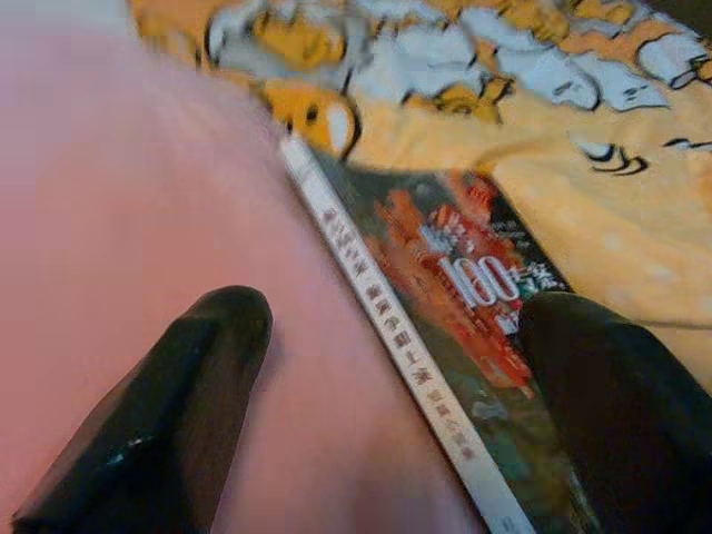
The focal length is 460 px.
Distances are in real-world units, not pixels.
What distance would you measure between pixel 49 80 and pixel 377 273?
12.6 cm

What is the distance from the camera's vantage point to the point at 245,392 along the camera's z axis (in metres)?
0.093

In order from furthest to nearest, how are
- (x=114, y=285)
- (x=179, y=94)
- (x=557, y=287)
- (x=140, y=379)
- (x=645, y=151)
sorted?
(x=645, y=151), (x=557, y=287), (x=179, y=94), (x=114, y=285), (x=140, y=379)

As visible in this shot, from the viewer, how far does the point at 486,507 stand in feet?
0.369

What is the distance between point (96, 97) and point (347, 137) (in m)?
0.197

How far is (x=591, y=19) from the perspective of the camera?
0.643 m

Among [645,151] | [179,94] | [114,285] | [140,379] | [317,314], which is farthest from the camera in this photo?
[645,151]

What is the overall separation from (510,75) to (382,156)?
26.3 centimetres

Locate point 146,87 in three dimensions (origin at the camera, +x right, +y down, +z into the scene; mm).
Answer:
(-81, -69, 170)

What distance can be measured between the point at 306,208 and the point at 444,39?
45.4cm

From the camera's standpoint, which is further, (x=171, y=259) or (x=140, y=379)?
(x=171, y=259)

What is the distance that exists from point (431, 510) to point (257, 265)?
0.256ft

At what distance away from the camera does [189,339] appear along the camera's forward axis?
0.073 metres

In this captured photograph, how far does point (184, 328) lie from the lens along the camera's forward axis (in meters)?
0.077

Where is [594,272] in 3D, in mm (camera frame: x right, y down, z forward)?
(133, 2, 255)

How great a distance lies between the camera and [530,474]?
0.129 metres

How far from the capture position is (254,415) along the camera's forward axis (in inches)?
3.85

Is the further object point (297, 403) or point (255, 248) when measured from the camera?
point (255, 248)

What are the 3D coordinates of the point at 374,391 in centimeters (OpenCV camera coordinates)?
(0.4, 3.3, 12.1)

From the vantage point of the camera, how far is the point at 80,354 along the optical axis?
0.297ft

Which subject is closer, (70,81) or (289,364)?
(289,364)

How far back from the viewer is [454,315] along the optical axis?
169 mm

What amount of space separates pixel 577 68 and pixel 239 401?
57.8 centimetres
